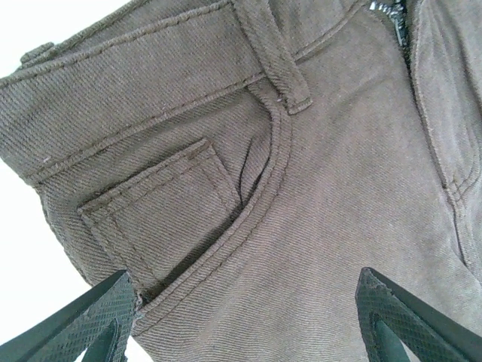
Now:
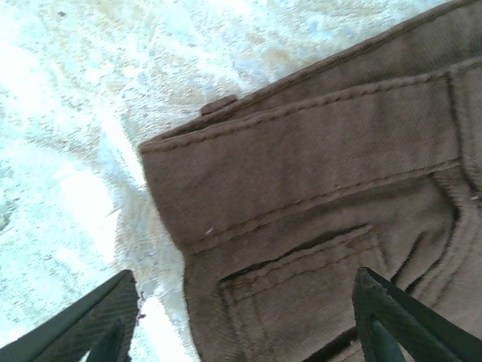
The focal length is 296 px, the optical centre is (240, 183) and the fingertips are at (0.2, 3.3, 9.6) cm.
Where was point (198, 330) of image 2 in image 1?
[70, 254]
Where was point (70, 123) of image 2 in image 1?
out of view
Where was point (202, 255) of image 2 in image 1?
[48, 183]
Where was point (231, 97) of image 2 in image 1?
[47, 44]
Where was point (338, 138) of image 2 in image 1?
[152, 66]
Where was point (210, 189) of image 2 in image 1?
[39, 124]
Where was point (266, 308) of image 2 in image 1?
[128, 223]
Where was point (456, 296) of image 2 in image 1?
[291, 186]
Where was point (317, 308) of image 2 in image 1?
[174, 216]
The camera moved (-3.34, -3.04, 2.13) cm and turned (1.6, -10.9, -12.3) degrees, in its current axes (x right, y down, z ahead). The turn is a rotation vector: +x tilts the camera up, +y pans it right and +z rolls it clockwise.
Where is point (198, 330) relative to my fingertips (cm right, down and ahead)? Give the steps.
In image 1: (70, 254)
Lens distortion: small
With the camera's turn undone = (70, 254) rotated by (-1.6, 10.9, 12.3) degrees = (127, 227)
Parallax in y = 227 − 330 = -103 px
Pixels from centre = 227 − 183 = 44 px
Depth = (focal length × move down − pixels from centre × move ahead) / parallax = (296 × (-3.04) − 44 × 2.13) / (-103) = (-899.84 − 93.72) / (-103) = -993.56 / (-103) = 9.6 cm
Right of the camera = (x − centre x) × depth / focal length = (198 − 240) × 9.6 / 296 = -1.4 cm
Down from the camera = (y − centre y) × depth / focal length = (330 − 183) × 9.6 / 296 = 4.8 cm
From the fingertips = (right, down, depth) − fingertips = (-1.4, 4.8, 9.6) − (0.2, 3.3, 9.6) = (-1.6, 1.5, 0.0) cm
Would closing now pinch that exact spot? maybe
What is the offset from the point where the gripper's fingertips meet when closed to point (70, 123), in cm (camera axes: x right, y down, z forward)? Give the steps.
In image 1: out of view, so can't triangulate
Depth ≈ 9.7 cm
Right of the camera = (x − centre x) × depth / focal length = (70 − 240) × 9.7 / 296 = -5.6 cm
Down from the camera = (y − centre y) × depth / focal length = (123 − 183) × 9.7 / 296 = -2.0 cm
From the fingertips = (right, down, depth) − fingertips = (-5.6, -2.0, 9.7) − (0.2, 3.3, 9.6) = (-5.8, -5.3, 0.1) cm
Would closing now pinch that exact spot? no
